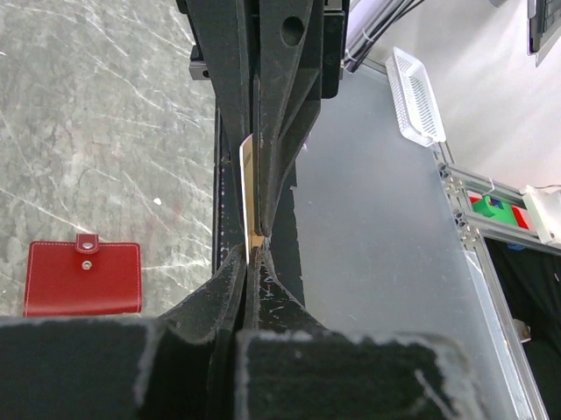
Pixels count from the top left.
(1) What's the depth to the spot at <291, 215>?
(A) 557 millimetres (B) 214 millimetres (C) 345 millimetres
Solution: (A) 557 millimetres
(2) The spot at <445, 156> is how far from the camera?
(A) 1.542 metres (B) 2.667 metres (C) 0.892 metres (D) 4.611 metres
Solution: (C) 0.892 metres
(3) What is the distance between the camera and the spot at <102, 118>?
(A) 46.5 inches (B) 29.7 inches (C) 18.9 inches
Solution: (C) 18.9 inches
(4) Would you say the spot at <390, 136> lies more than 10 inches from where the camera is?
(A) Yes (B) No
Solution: (A) Yes
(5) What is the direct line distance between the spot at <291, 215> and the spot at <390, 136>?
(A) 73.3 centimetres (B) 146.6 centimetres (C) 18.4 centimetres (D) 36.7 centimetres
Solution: (D) 36.7 centimetres
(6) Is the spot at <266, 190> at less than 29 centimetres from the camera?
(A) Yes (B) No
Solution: (A) Yes
